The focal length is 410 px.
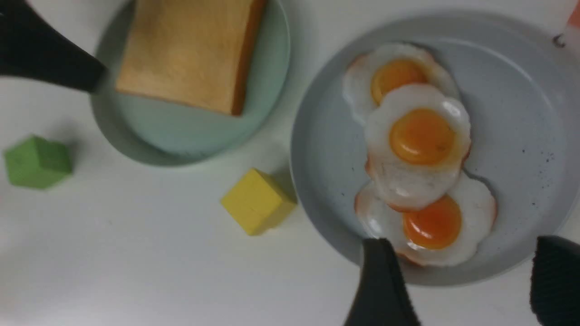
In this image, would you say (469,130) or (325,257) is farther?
(325,257)

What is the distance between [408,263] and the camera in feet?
0.901

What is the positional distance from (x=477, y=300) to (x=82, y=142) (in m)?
0.354

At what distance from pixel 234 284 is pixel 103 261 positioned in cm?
12.3

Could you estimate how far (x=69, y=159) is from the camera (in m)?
0.382

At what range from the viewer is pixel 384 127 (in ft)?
0.934

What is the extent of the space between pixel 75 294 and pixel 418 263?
0.286 m

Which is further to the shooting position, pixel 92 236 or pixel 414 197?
pixel 92 236

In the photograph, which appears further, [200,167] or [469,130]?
[200,167]

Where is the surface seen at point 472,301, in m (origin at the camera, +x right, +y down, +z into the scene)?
(0.112, 0.085, 0.266)

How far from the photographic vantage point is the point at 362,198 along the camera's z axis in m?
0.292

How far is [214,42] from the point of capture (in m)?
0.334

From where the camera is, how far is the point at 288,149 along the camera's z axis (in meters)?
0.322

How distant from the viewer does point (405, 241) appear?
0.279m

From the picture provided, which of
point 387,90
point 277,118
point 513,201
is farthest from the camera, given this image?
point 277,118

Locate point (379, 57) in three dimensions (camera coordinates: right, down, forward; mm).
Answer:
(60, -84, 305)

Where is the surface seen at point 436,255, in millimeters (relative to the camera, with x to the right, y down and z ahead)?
(91, 56, 271)

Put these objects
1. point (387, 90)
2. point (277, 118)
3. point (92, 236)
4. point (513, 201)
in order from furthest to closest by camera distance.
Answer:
point (92, 236)
point (277, 118)
point (387, 90)
point (513, 201)

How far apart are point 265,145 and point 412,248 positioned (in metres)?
0.137

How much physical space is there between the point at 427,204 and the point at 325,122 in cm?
9.7

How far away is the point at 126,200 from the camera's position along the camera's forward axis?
14.07 inches

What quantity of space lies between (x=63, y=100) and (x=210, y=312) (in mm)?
254

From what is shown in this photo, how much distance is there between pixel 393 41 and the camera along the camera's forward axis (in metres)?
0.307
